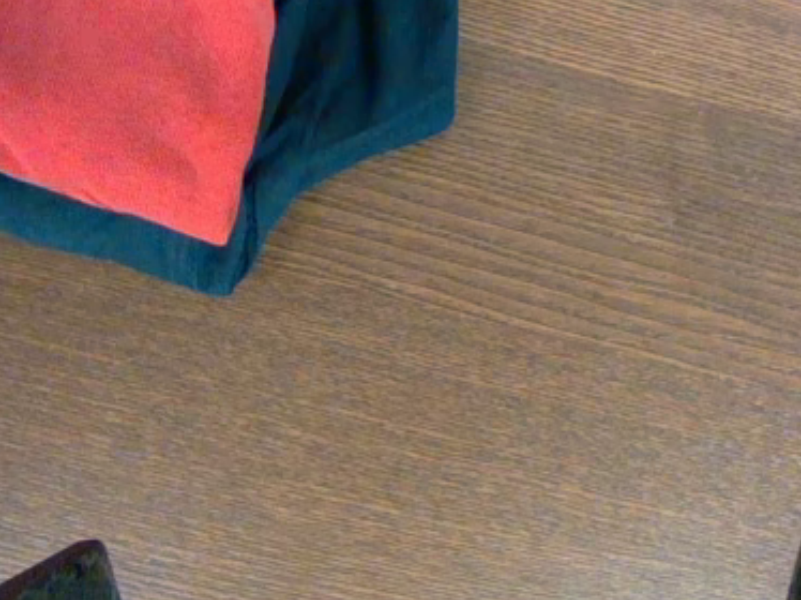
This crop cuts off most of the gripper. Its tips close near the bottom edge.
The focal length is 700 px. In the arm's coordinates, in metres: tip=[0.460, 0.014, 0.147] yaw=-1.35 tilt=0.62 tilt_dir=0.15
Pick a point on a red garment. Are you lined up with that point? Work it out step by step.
Red garment: pixel (65, 56)
Spot straight below the gripper: (435, 491)
Error right in the picture ≈ -0.089 m
Error up in the picture ≈ 0.105 m
Picture right, in the arm's axes = (cos(yaw), sin(yaw)) = (cos(-1.35), sin(-1.35)) = (0.219, -0.976)
Picture up, in the arm's axes = (-sin(yaw), cos(yaw)) = (0.976, 0.219)
Move = error right * picture right + error up * picture up = -0.089 * (0.219, -0.976) + 0.105 * (0.976, 0.219) = (0.083, 0.110) m
New position = tip + move = (0.460, 0.014) + (0.083, 0.110) = (0.543, 0.124) m
Distance to move = sqrt(0.083^2 + 0.110^2) = 0.138 m
Lined up (within 0.02 m)? 0.138 >= 0.02, so no
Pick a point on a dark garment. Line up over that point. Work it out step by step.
Dark garment: pixel (365, 39)
Spot straight below the gripper: (435, 491)
Error right in the picture ≈ -0.028 m
Error up in the picture ≈ 0.161 m
Picture right, in the arm's axes = (cos(yaw), sin(yaw)) = (cos(-1.35), sin(-1.35)) = (0.219, -0.976)
Picture up, in the arm's axes = (-sin(yaw), cos(yaw)) = (0.976, 0.219)
Move = error right * picture right + error up * picture up = -0.028 * (0.219, -0.976) + 0.161 * (0.976, 0.219) = (0.151, 0.063) m
New position = tip + move = (0.460, 0.014) + (0.151, 0.063) = (0.611, 0.077) m
Distance to move = sqrt(0.151^2 + 0.063^2) = 0.164 m
Lined up before moving (within 0.02 m)? 0.164 >= 0.02, so no
